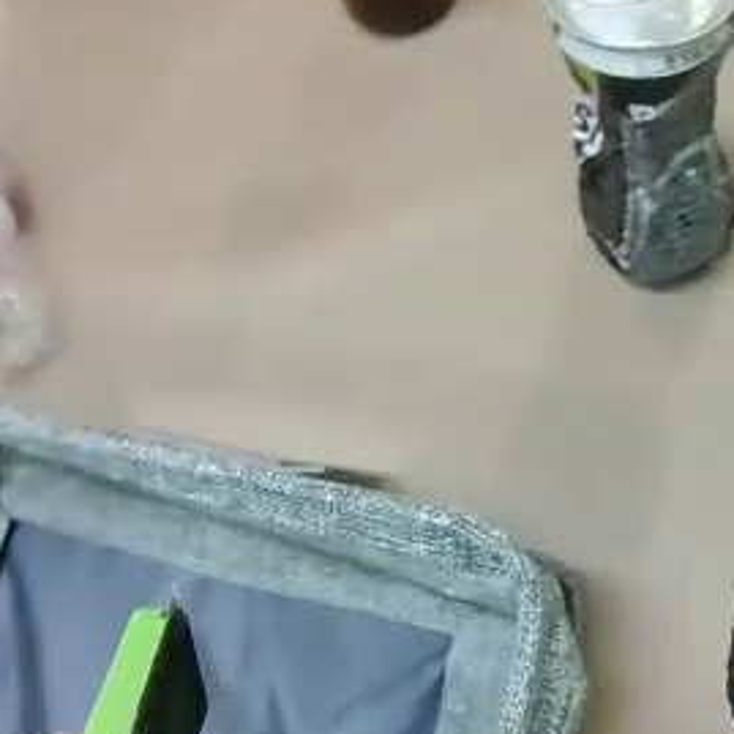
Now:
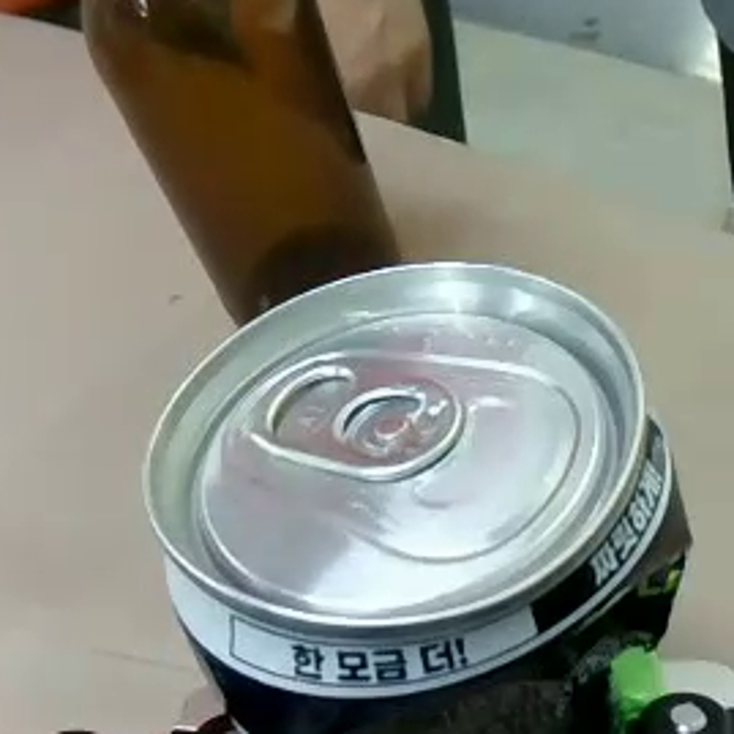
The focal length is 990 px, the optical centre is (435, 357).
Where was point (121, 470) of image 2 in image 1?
[324, 134]
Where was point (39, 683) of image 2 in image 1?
[328, 264]
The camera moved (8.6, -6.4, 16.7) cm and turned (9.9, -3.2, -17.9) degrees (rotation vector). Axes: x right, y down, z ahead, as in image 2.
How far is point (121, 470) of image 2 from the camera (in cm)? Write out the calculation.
Match in image 1: (324, 134)
Lens distortion: too large to triangulate
Depth by eye ≈ 27.3 cm
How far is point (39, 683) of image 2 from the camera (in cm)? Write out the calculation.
Match in image 1: (328, 264)
Lens distortion: too large to triangulate
Depth by eye ≈ 23.8 cm
